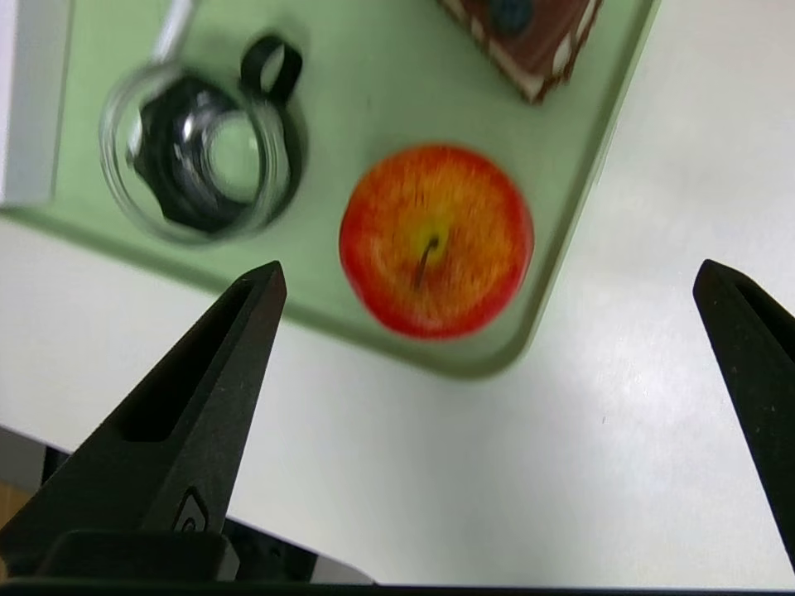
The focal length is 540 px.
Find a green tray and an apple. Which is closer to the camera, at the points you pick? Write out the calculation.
Green tray: at (402, 88), depth ~ 24.7 cm
Apple: at (435, 241), depth ~ 19.4 cm
Depths: 19.4 < 24.7
Answer: apple
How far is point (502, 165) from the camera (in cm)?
24.8
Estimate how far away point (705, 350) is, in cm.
25.3
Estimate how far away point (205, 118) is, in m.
0.255
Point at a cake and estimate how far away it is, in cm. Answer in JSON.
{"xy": [531, 31], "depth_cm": 18.9}
